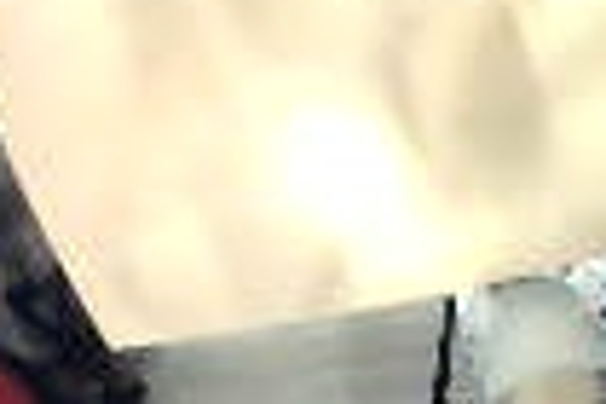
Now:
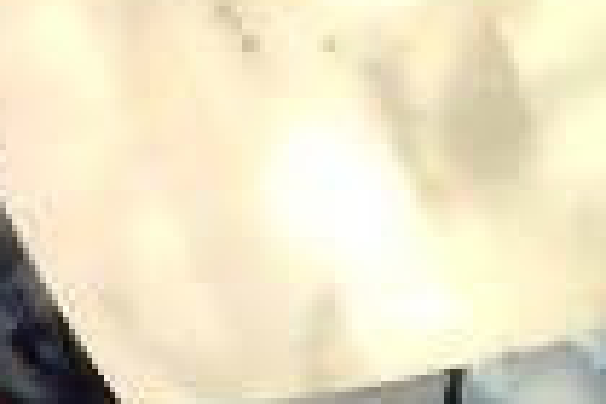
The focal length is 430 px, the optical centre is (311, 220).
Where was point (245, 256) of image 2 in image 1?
[237, 181]
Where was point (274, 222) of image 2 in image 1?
[267, 144]
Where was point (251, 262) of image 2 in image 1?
[242, 187]
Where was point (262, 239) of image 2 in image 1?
[255, 163]
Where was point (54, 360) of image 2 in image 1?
[48, 317]
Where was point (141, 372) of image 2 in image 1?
[129, 306]
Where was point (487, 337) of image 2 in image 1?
[479, 274]
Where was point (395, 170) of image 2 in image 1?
[390, 92]
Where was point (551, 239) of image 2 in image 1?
[546, 171]
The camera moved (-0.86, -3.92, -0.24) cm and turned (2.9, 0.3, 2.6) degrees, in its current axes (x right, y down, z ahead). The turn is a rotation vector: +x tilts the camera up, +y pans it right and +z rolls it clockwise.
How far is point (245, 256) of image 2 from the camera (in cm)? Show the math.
Match in image 1: (237, 181)
Lens distortion: small
Without the rotation = (237, 181) rotated by (-2.9, -0.3, -2.6) degrees = (234, 206)
Shift in y = 206 − 256 = -50 px
Pixels from centre = 206 − 220 = -14 px
Depth = (focal length × move down − pixels from centre × move ahead) ÷ shift = (430 × (-3.92) − (-14) × (-0.24)) ÷ (-50) = (-1685.6 − 3.36) ÷ (-50) = -1688.96 ÷ (-50) = 33.8 cm
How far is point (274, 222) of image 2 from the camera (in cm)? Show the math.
Match in image 1: (267, 144)
Lens distortion: small
Without the rotation = (267, 144) rotated by (-2.9, -0.3, -2.6) degrees = (262, 168)
Shift in y = 168 − 222 = -54 px
Pixels from centre = 168 − 220 = -52 px
Depth = (focal length × move down − pixels from centre × move ahead) ÷ shift = (430 × (-3.92) − (-52) × (-0.24)) ÷ (-54) = (-1685.6 − 12.48) ÷ (-54) = -1698.08 ÷ (-54) = 31.4 cm
